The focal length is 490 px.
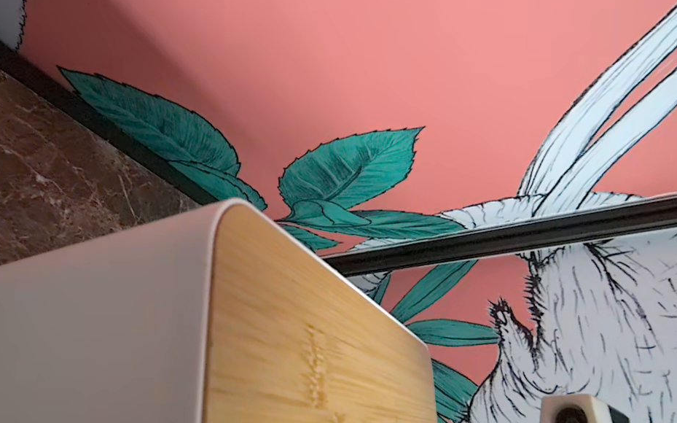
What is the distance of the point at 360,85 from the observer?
491mm

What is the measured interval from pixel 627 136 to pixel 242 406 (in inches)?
24.40

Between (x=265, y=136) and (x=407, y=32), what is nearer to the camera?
(x=407, y=32)

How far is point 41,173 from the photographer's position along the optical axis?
379 millimetres

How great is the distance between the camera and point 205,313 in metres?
0.093

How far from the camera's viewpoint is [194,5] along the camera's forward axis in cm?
39.1

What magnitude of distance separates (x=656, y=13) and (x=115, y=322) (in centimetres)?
49.9

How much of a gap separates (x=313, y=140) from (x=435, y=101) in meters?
0.136

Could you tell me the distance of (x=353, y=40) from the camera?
0.441m

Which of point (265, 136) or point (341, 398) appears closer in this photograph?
point (341, 398)

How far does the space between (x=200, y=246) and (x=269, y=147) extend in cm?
47.8

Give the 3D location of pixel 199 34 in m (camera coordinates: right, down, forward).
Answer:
(-0.121, -0.140, 0.416)

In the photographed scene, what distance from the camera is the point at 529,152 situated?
0.617 m

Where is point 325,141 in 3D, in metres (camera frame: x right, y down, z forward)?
(-0.019, -0.073, 0.570)

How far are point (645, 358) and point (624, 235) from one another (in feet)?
0.526

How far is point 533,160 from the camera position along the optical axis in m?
0.635

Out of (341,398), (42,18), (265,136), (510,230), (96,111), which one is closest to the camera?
(341,398)

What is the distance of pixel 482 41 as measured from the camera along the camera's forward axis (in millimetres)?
457

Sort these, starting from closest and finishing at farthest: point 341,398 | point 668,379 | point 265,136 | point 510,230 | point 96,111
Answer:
point 341,398, point 96,111, point 265,136, point 668,379, point 510,230

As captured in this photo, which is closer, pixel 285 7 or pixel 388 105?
pixel 285 7

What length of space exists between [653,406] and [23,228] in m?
0.736

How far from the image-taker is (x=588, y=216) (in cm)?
74.8

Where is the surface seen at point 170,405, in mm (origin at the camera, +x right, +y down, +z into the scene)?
(-32, 34, 87)
